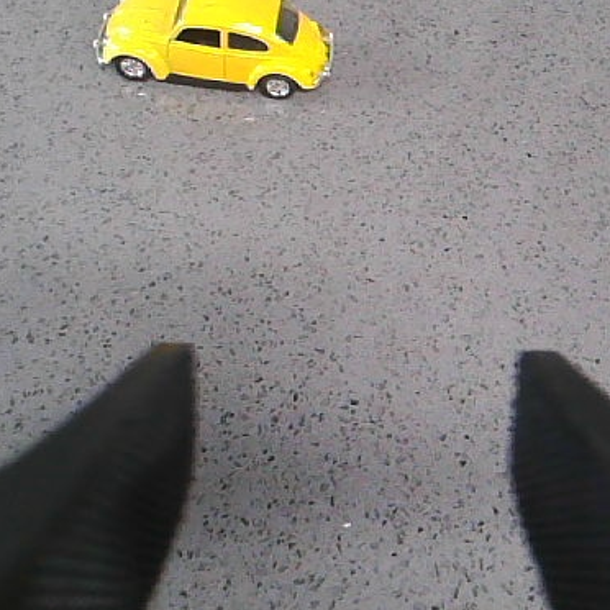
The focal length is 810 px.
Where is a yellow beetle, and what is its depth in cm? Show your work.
Pixel: (217, 28)
Opposite edges: (103, 19), (331, 48)
Size in the image = √((331 − 103)² + (48 − 19)²) = 230 px
Physical size ≈ 10.8 cm
Depth = focal length × physical size ÷ size in the image = 810 × 10.8 ÷ 230 = 38.0 cm
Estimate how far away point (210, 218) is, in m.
0.346
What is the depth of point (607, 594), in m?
0.079
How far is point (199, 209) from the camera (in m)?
0.348
